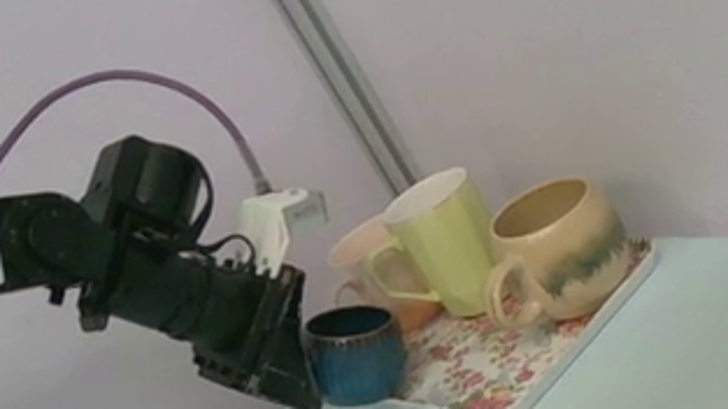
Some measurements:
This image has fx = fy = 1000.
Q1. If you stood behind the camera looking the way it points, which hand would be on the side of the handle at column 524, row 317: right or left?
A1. right

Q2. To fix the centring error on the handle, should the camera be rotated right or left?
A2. right

